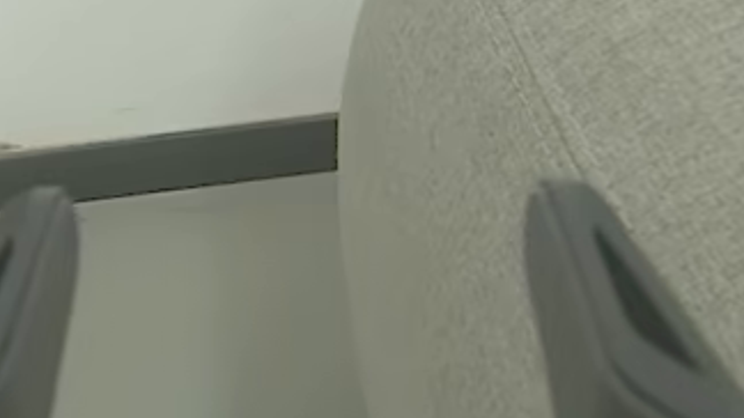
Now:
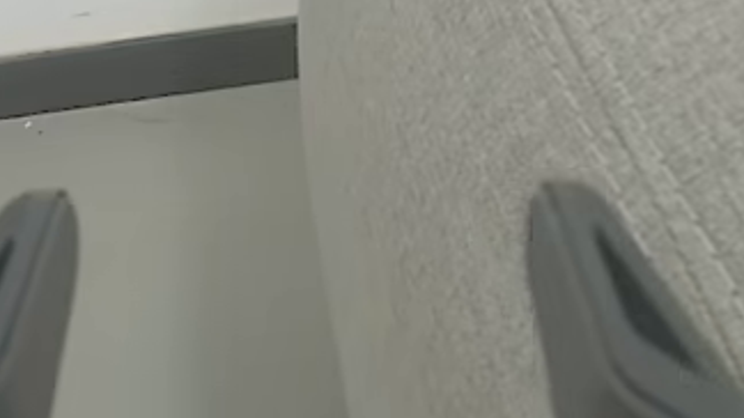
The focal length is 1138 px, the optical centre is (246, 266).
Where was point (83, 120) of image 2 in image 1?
[122, 205]
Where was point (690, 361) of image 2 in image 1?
on the gripper
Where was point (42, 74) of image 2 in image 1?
[84, 162]
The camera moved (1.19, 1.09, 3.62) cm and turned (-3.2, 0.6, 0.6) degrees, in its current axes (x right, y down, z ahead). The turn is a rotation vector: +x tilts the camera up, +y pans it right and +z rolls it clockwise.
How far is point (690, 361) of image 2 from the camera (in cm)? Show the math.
Same point in image 1: it moves with the camera, so can't triangulate
Estimated depth ~ 9.1 cm
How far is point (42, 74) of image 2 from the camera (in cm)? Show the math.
Same point in image 1: (84, 162)
Lens distortion: small
Without the rotation = (84, 162) rotated by (3.2, -0.6, -0.6) degrees = (69, 99)
Disparity in x = 69 - 42 = 27 px
Pixels from centre = 69 - 246 = -177 px
Depth = (focal length * move right - pixels from centre * move ahead) / disparity = (1138 * 1.19 - (-177) * 3.62) / 27 = (1354.22 - (-640.74)) / 27 = 1994.96 / 27 = 73.9 cm
